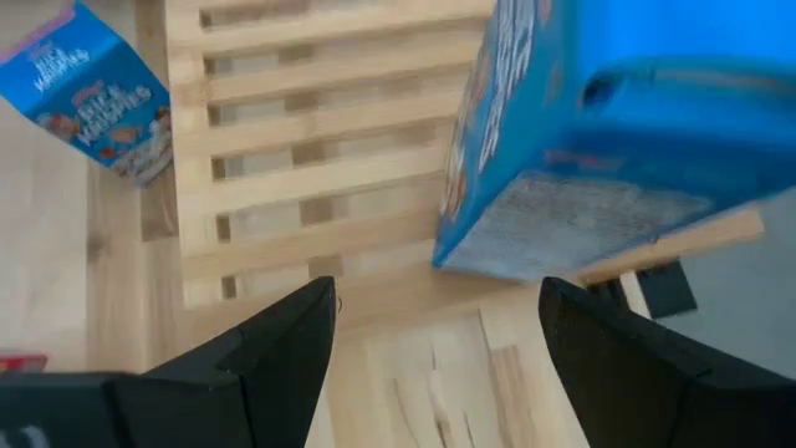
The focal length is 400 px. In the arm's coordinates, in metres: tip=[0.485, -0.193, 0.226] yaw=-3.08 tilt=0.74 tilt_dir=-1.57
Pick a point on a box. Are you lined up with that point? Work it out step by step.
Box: at (78, 85)
Where the gripper would land if lowered vertically: (398, 354)
Gap right in the picture ≈ -0.206 m
Gap up in the picture ≈ 0.148 m
Picture right, in the arm's axes = (cos(yaw), sin(yaw)) = (cos(-3.08), sin(-3.08)) = (-0.998, -0.062)
Picture up, in the arm's axes = (-sin(yaw), cos(yaw)) = (0.062, -0.998)
Move = gap right × picture right + gap up × picture up = -0.206 × (-0.998, -0.062) + 0.148 × (0.062, -0.998) = (0.215, -0.135) m
Target = tip + move = (0.485, -0.193) + (0.215, -0.135) = (0.700, -0.328) m
Distance to move = √(0.215² + (-0.135)²) = 0.254 m
Lined up (within 0.02 m)? 0.254 ≥ 0.02, so no
